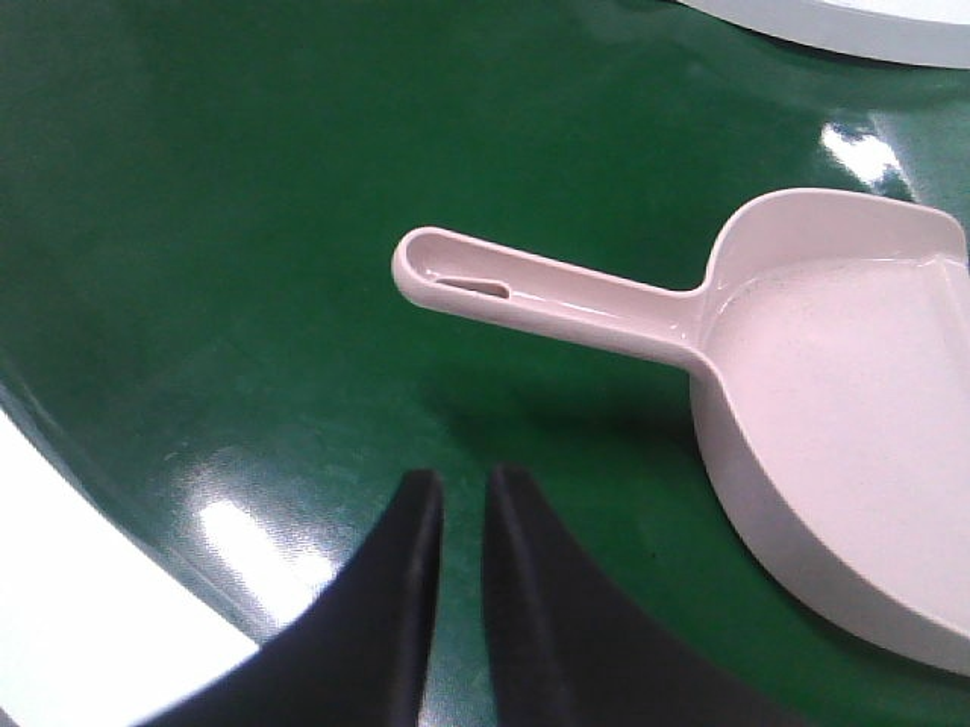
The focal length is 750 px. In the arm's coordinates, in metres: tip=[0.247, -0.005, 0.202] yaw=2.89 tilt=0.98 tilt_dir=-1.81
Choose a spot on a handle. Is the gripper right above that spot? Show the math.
Handle: at (456, 273)
Spot straight below the gripper: (464, 701)
Gap right in the image: about -0.001 m
Gap up in the image: about 0.130 m
Image right, in the arm's axes = (cos(yaw), sin(yaw)) = (cos(2.89), sin(2.89)) = (-0.969, 0.249)
Image up, in the arm's axes = (-sin(yaw), cos(yaw)) = (-0.249, -0.969)
Move = gap right * image right + gap up * image up = -0.001 * (-0.969, 0.249) + 0.130 * (-0.249, -0.969) = (-0.031, -0.126) m
Target = tip + move = (0.247, -0.005) + (-0.031, -0.126) = (0.216, -0.131) m
Length of the move = sqrt((-0.031)^2 + (-0.126)^2) = 0.130 m
Lined up (within 0.02 m)? 0.130 >= 0.02, so no
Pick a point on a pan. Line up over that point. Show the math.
Pan: at (820, 340)
Spot straight below the gripper: (464, 701)
Gap right in the image: about 0.173 m
Gap up in the image: about 0.158 m
Image right, in the arm's axes = (cos(yaw), sin(yaw)) = (cos(2.89), sin(2.89)) = (-0.969, 0.249)
Image up, in the arm's axes = (-sin(yaw), cos(yaw)) = (-0.249, -0.969)
Move = gap right * image right + gap up * image up = 0.173 * (-0.969, 0.249) + 0.158 * (-0.249, -0.969) = (-0.207, -0.110) m
Target = tip + move = (0.247, -0.005) + (-0.207, -0.110) = (0.040, -0.115) m
Length of the move = sqrt((-0.207)^2 + (-0.110)^2) = 0.234 m
Lined up to begin with (within 0.02 m)? 0.234 >= 0.02, so no
